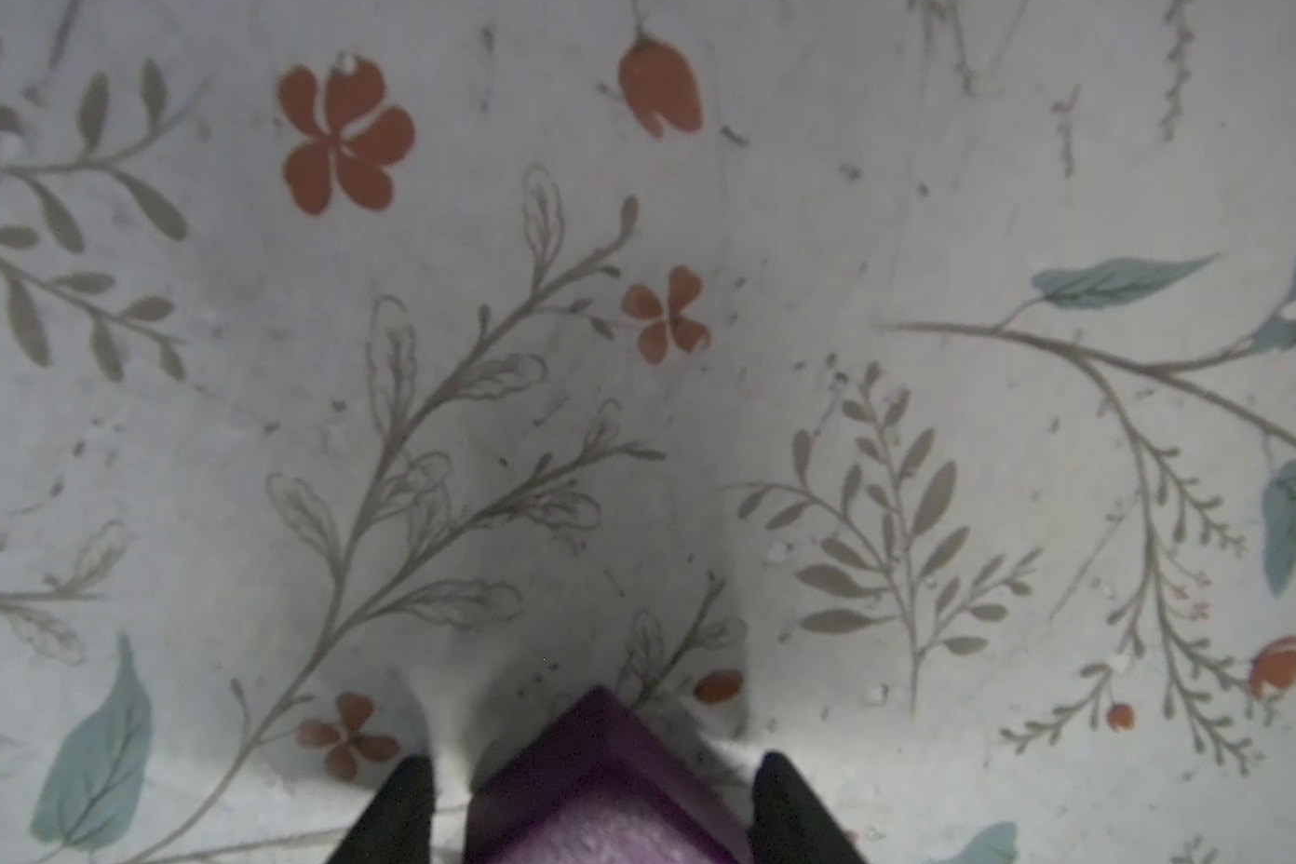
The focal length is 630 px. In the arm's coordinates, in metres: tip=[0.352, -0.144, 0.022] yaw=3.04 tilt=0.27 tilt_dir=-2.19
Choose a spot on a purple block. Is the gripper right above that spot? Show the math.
Purple block: at (614, 851)
Going straight down, the gripper lands at: (588, 786)
Error right in the picture ≈ 0.002 m
Error up in the picture ≈ -0.002 m
Picture right, in the arm's axes = (cos(yaw), sin(yaw)) = (cos(3.04), sin(3.04)) = (-0.995, 0.101)
Picture up, in the arm's axes = (-sin(yaw), cos(yaw)) = (-0.101, -0.995)
Move = error right × picture right + error up × picture up = 0.002 × (-0.995, 0.101) + (-0.002) × (-0.101, -0.995) = (-0.002, 0.002) m
Goal = tip + move = (0.352, -0.144) + (-0.002, 0.002) = (0.350, -0.142) m
Length of the move = √((-0.002)² + 0.002²) = 0.003 m
Lined up (within 0.02 m)? 0.003 < 0.02, so yes
